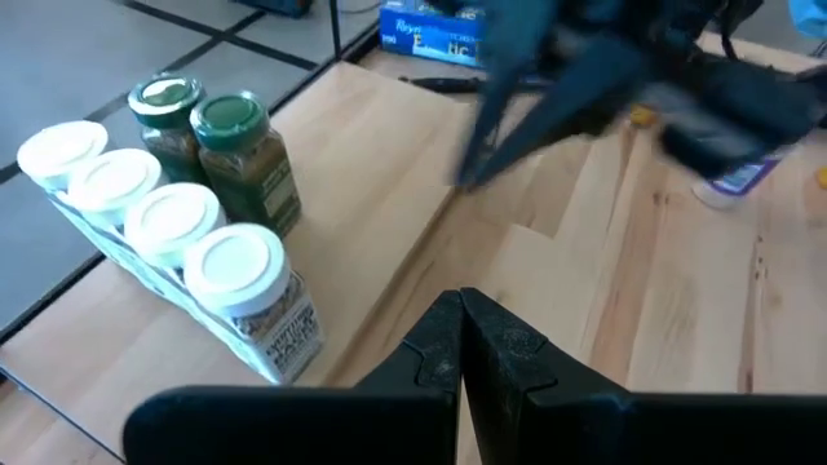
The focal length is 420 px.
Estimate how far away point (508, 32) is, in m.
0.165
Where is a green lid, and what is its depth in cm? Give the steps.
Location: (164, 97)
Edges: (128, 101), (198, 101)
Apparent size = 198 - 128 = 70 px
Actual size ~ 4.2 cm
Depth = focal length * actual size / apparent size = 420 * 4.2 / 70 = 25.2 cm
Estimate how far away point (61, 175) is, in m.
0.223
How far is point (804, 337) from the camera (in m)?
0.341
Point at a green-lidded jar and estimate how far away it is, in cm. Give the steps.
Location: (246, 162)
Edges: (210, 178), (287, 156)
Apparent size = sqrt((287 - 210)**2 + (178 - 156)**2) = 80 px
Actual size ~ 5.1 cm
Depth = focal length * actual size / apparent size = 420 * 5.1 / 80 = 26.8 cm
